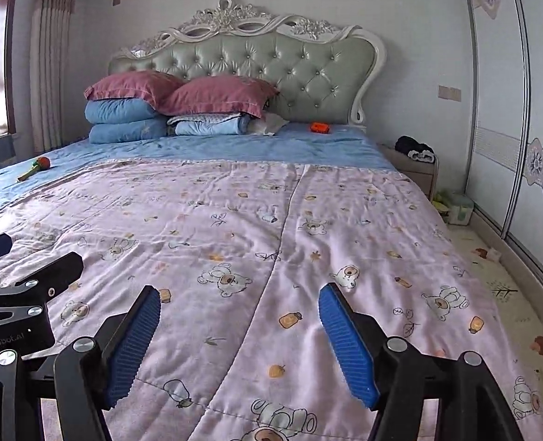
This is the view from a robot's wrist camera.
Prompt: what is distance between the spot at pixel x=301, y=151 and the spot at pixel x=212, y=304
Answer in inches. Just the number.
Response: 33.7

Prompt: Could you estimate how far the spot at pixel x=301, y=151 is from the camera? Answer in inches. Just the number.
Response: 40.8

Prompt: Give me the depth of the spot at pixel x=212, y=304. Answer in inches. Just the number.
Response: 10.4

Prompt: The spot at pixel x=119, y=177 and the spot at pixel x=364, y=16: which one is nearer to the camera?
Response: spot at pixel x=119, y=177

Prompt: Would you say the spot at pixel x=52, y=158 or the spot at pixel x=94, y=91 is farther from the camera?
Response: spot at pixel x=94, y=91

